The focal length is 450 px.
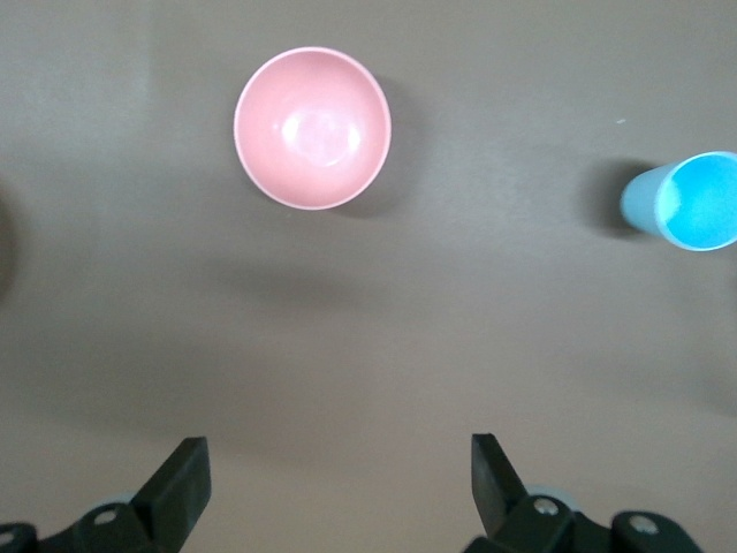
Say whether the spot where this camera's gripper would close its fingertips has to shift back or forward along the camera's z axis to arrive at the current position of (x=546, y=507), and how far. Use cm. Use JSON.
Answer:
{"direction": "back", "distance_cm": 6.2}

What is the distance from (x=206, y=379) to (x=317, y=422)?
5.22 inches

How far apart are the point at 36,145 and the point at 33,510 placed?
17.36 inches

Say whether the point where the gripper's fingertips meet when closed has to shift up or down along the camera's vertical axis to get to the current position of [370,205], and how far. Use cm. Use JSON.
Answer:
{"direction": "up", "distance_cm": 13.2}

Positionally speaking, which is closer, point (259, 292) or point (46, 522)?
point (259, 292)

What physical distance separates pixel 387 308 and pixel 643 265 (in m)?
0.26

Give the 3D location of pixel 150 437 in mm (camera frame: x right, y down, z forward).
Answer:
(-259, 186, 518)

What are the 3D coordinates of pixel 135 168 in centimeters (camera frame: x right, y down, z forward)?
(-24.4, -11.3, 45.8)

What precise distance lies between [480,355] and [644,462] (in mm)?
215

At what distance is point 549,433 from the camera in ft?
1.56

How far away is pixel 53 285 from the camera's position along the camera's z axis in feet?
1.61

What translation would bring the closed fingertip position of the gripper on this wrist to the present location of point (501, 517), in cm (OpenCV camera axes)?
(4.4, 0.1, -5.1)

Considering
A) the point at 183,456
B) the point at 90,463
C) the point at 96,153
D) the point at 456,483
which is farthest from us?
the point at 90,463

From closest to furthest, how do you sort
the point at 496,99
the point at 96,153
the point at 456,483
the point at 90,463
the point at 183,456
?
1. the point at 183,456
2. the point at 496,99
3. the point at 96,153
4. the point at 456,483
5. the point at 90,463

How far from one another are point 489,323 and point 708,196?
220mm

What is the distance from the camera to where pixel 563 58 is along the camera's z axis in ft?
1.33

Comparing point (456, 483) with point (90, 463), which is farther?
point (90, 463)

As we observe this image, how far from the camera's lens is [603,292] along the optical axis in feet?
1.46

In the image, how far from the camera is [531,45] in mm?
406

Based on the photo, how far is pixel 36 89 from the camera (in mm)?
450

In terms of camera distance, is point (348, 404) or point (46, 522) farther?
point (46, 522)

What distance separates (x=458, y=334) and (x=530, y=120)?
0.22 m

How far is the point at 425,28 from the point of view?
410 mm

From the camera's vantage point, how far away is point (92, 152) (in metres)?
0.46

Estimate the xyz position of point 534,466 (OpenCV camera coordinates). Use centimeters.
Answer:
(17.9, 20.6, 48.5)

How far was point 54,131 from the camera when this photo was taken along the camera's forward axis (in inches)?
17.98

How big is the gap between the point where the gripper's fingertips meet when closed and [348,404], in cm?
33.5
